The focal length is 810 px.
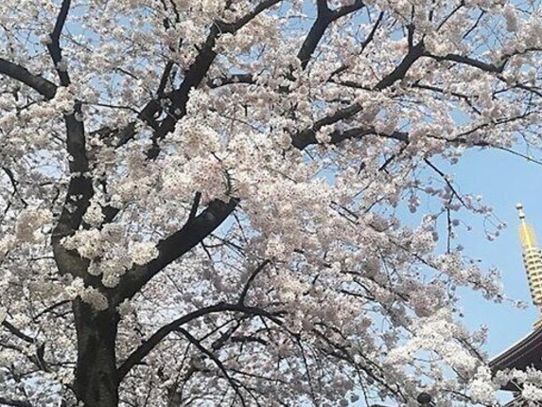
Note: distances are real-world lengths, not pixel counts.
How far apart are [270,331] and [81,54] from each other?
3473 mm

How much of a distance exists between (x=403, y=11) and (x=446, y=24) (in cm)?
54

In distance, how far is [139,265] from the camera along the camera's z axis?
6.39m

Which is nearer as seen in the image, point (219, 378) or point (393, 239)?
point (393, 239)

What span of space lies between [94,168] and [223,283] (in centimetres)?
251

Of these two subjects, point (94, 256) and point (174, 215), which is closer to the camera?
point (94, 256)

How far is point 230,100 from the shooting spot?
7428 millimetres

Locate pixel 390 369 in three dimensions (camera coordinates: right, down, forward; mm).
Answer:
(964, 1344, 6481)

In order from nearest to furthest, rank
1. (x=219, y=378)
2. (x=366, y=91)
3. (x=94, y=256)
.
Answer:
(x=94, y=256), (x=366, y=91), (x=219, y=378)

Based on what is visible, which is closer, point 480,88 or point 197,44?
point 197,44

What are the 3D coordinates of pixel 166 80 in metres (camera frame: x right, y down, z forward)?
(-0.93, -1.09, 7.25)

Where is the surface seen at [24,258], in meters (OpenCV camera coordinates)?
(-2.04, 0.46, 6.84)

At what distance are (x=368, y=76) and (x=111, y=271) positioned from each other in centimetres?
378

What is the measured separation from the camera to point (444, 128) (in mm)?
8123

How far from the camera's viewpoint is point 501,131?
8.05 meters

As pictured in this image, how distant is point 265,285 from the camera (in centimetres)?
822

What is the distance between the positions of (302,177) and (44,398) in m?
5.54

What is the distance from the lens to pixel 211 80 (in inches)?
296

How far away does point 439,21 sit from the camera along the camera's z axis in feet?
23.0

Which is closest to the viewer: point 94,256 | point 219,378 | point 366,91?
point 94,256

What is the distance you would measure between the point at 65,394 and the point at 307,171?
14.7ft

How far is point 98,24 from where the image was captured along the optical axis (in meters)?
8.02

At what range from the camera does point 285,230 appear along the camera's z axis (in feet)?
19.7
